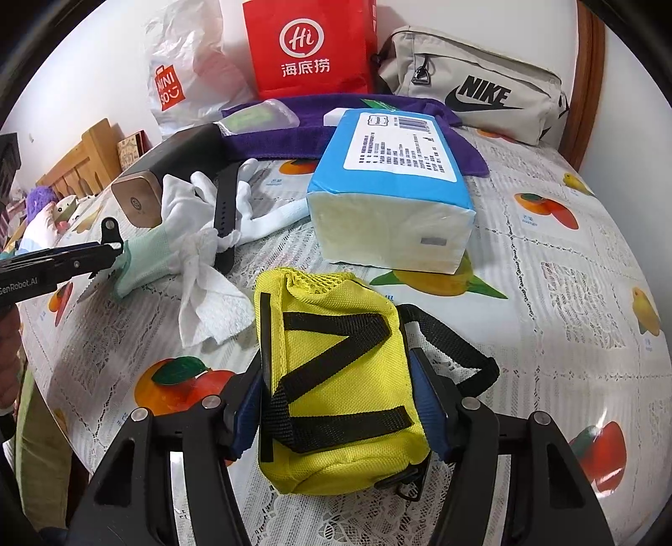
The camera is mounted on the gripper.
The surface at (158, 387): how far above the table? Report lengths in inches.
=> 0.0 in.
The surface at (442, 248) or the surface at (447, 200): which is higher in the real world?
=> The surface at (447, 200).
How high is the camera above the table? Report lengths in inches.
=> 4.9 in.
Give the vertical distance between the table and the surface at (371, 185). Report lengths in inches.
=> 2.2 in.
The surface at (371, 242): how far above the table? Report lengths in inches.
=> 0.9 in.
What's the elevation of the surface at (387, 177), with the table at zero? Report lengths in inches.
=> 2.2 in.
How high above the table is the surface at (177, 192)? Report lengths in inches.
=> 1.3 in.
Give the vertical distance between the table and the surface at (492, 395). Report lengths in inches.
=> 0.0 in.
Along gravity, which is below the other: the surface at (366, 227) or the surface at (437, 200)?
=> The surface at (366, 227).
